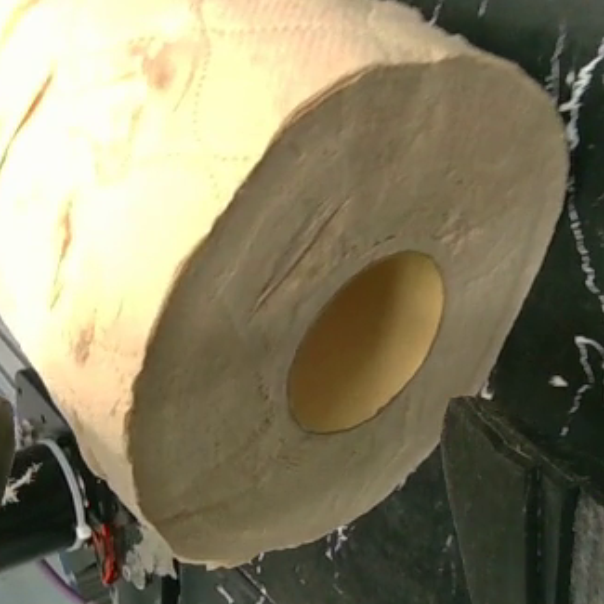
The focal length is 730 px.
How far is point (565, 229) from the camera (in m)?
0.159
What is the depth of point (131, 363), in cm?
10.8
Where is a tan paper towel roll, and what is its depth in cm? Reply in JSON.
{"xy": [251, 207], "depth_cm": 10.2}
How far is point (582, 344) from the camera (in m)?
0.160
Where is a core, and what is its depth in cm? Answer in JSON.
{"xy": [370, 339], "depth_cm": 14.6}
